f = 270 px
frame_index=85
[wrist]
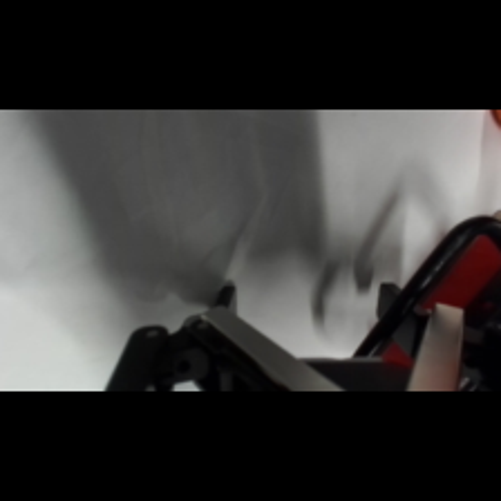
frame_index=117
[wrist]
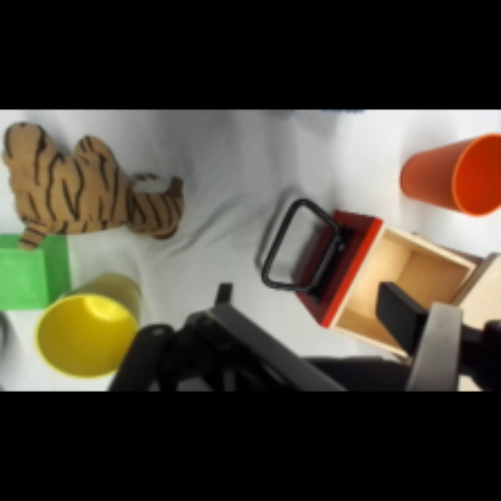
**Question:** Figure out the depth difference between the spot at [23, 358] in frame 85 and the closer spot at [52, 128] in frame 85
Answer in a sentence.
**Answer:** Subtracting the depth of the spot at [52, 128] in frame 85 from that of the spot at [23, 358] in frame 85 gives 3.1 centimeters.

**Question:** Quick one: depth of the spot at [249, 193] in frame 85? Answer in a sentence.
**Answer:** In camera coordinates, the spot at [249, 193] in frame 85 has a depth of 13.5 centimeters.

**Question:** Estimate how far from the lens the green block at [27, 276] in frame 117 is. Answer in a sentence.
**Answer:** Along the camera's viewing axis, the green block at [27, 276] in frame 117 is 23.1 centimeters out.

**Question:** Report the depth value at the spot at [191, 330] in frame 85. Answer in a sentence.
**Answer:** The camera sees the spot at [191, 330] in frame 85 at a depth of 10.3 centimeters.

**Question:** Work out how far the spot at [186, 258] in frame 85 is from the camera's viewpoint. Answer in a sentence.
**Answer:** Relative to the camera, the spot at [186, 258] in frame 85 sits at a depth of 13.6 centimeters.

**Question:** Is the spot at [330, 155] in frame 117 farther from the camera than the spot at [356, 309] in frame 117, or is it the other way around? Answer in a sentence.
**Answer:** Of the spot at [330, 155] in frame 117 and the spot at [356, 309] in frame 117, the one sitting further away is the spot at [356, 309] in frame 117.

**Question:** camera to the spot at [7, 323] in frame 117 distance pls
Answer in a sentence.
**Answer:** The distance from the camera to the spot at [7, 323] in frame 117 is 28.2 centimeters.

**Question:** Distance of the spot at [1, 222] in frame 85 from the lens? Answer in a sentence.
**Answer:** The distance from the camera to the spot at [1, 222] in frame 85 comes out to 11.0 centimeters.

